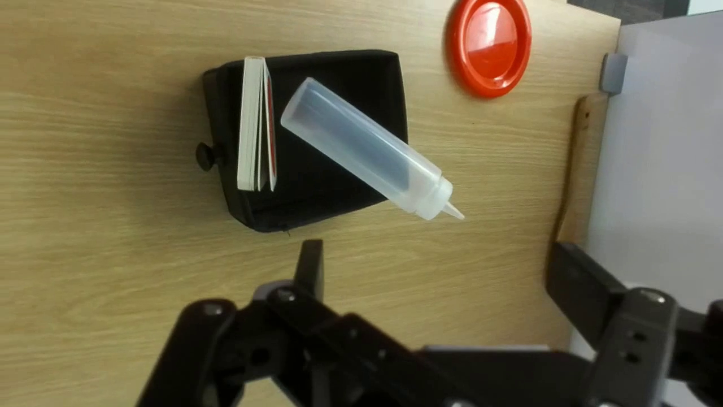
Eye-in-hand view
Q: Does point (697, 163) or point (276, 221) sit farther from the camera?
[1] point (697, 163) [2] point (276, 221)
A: 1
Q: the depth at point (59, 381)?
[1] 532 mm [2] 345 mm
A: 2
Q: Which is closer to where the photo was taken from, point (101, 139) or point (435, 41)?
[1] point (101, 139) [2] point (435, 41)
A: 1
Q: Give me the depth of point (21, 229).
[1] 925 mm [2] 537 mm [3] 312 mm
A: 3
